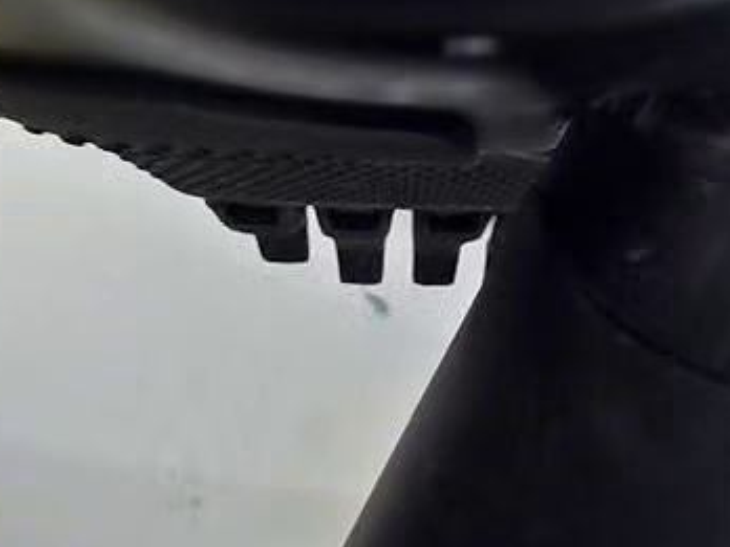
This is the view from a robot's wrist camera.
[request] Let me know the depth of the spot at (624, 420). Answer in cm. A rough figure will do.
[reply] 6 cm, roughly.
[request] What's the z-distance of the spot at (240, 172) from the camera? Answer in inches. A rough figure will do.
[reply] 3 in.
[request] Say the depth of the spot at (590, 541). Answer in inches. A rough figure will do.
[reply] 2 in from the camera.
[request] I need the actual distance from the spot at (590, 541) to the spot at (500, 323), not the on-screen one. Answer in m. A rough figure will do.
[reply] Roughly 0.02 m.
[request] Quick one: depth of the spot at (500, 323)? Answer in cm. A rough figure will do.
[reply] That's 6 cm.
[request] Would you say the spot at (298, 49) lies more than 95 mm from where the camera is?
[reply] no
